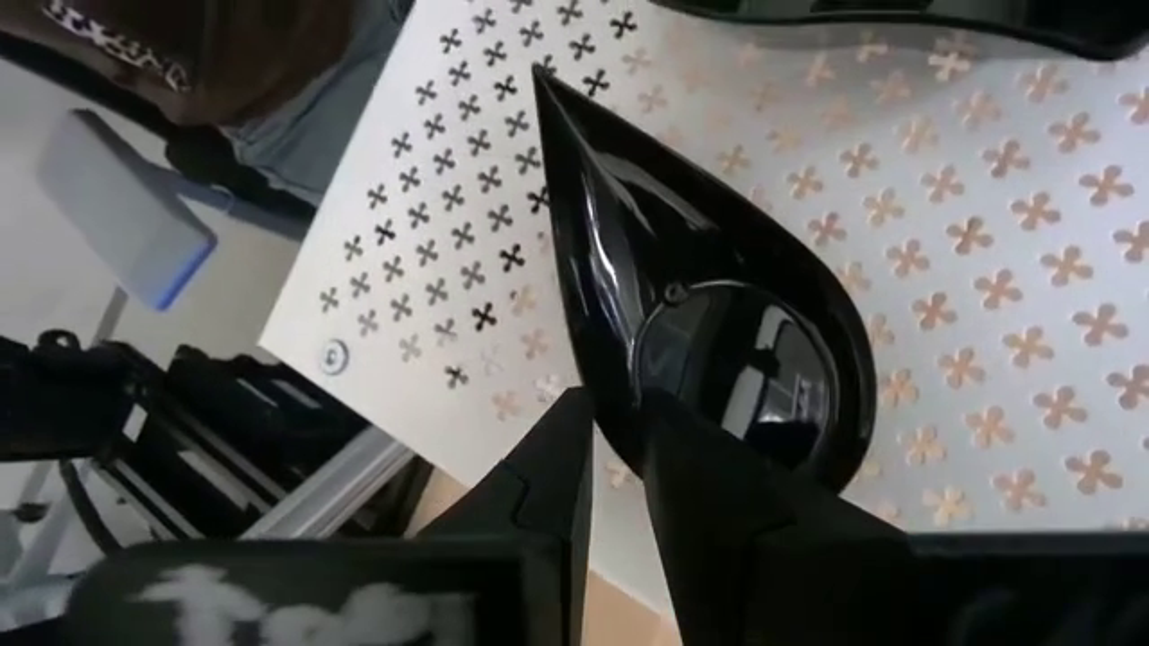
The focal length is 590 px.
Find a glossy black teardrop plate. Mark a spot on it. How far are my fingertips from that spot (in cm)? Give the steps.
Where the fingertips would meet: at (629, 417), depth ~ 10.9 cm
Glossy black teardrop plate: at (711, 314), depth ~ 11.3 cm
Ahead = object depth - fingertip depth = 11.3 - 10.9 = 0.4 cm
Right of the fingertips ~ 1.6 cm
Down from the fingertips ~ -1.9 cm
Straight-line distance = sqrt(ahead**2 + right**2 + down**2) = sqrt(0.4**2 + 1.6**2 + (-1.9)**2) = 2.5 cm
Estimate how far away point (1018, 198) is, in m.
0.108
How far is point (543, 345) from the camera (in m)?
0.139
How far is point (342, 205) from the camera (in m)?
0.168
